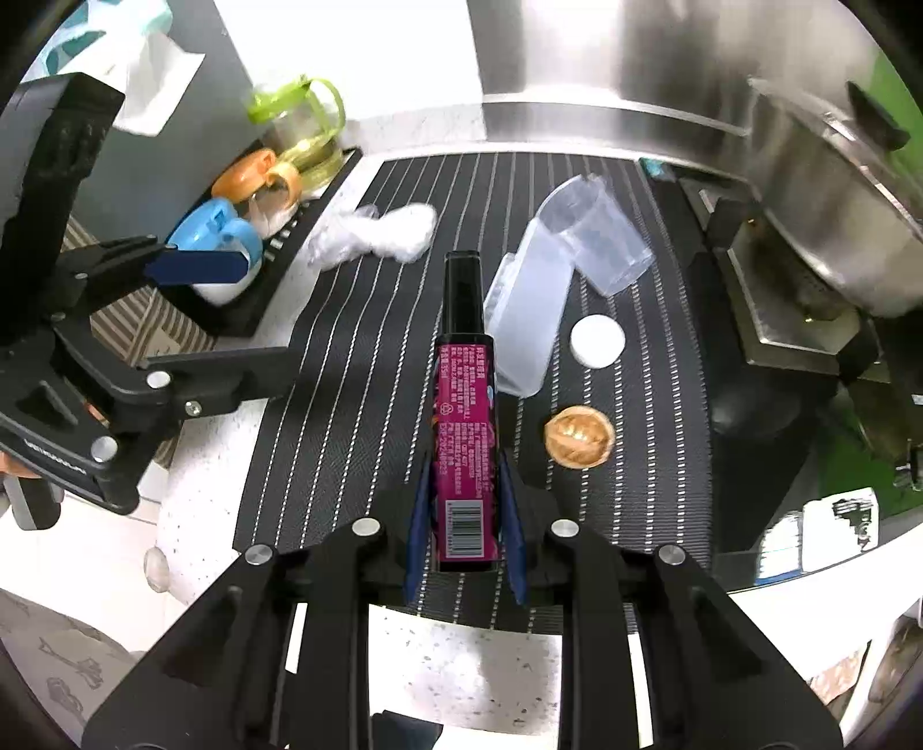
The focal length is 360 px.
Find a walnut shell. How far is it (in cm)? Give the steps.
Pixel: (578, 433)
Edge pixels: (579, 405), (579, 469)
Size in the image = 469 − 405 = 64 px
Real size ≈ 3.4 cm
Depth = focal length × real size ÷ size in the image = 360 × 3.4 ÷ 64 = 19.1 cm
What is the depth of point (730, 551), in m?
0.142
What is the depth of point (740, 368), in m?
0.189
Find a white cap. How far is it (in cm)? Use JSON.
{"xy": [597, 340], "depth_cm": 20.8}
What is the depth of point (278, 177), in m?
0.289
